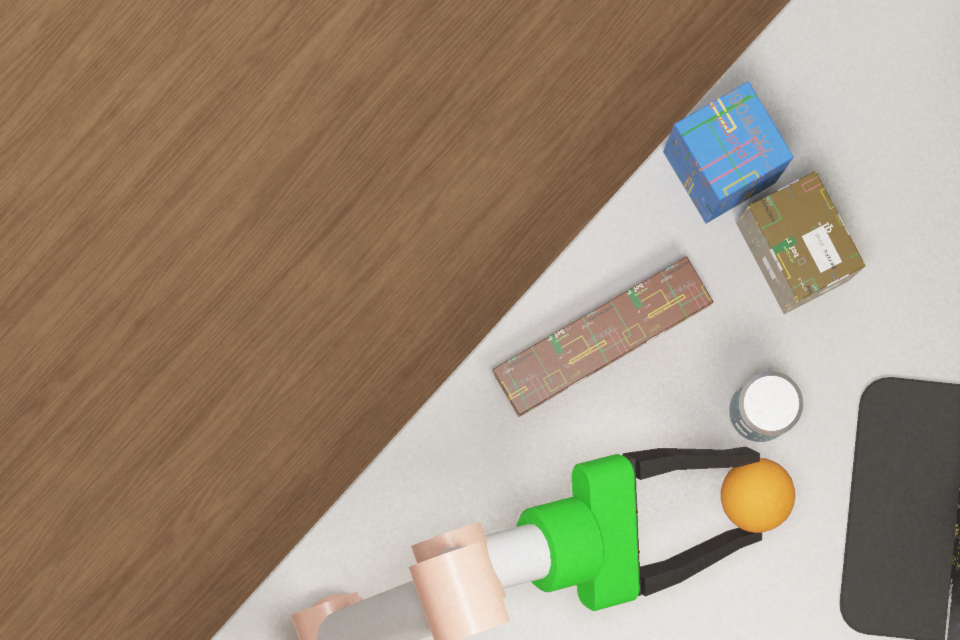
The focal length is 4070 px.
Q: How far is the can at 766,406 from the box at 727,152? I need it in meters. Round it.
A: 0.2
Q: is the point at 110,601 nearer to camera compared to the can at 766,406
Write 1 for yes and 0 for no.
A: 0
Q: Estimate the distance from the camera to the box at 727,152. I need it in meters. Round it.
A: 3.3
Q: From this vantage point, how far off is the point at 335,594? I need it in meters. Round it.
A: 3.4
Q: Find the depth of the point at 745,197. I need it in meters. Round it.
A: 3.4
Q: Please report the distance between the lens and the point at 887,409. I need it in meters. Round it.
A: 3.5
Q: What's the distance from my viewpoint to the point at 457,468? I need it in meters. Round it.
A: 3.5
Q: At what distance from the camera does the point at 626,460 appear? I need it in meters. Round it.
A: 3.2
